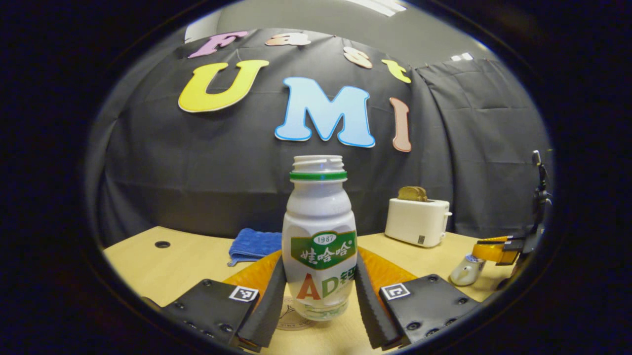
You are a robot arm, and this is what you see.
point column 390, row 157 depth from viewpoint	58 cm
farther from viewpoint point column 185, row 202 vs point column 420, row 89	Point column 420, row 89
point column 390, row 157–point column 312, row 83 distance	46 cm
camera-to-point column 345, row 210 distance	9 cm
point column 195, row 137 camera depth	40 cm
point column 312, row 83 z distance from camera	51 cm
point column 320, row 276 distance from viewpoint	8 cm
